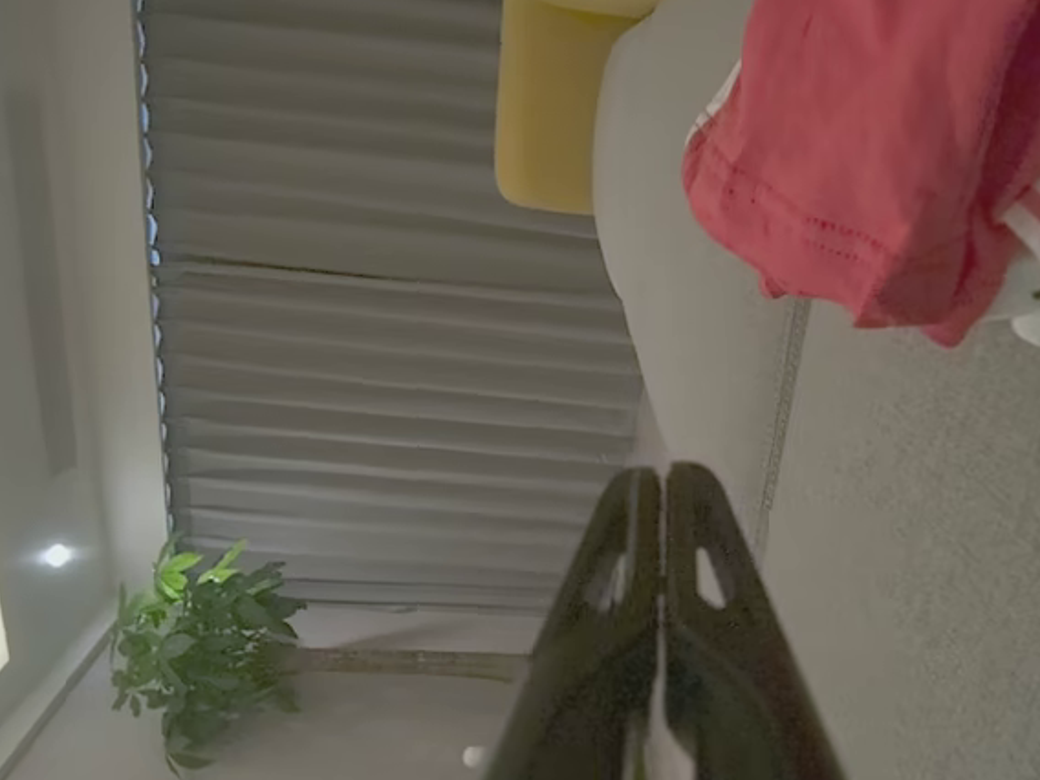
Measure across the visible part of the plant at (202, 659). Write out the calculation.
True size ≈ 73.1 cm
Edges: (195, 767), (209, 568)
Size in pixels = √((209 - 195)² + (767 - 568)²) = 199 px
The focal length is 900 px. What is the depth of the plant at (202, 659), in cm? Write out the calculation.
Distance from the camera = focal length × true size / size in pixels = 900 × 73.1 / 199 = 330.6 cm
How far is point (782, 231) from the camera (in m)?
0.203
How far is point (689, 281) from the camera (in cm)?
80.8
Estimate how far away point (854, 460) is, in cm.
31.5
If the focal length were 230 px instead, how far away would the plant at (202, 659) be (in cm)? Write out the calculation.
Distance from the camera = focal length × true size / size in pixels = 230 × 73.1 / 199 = 84.5 cm
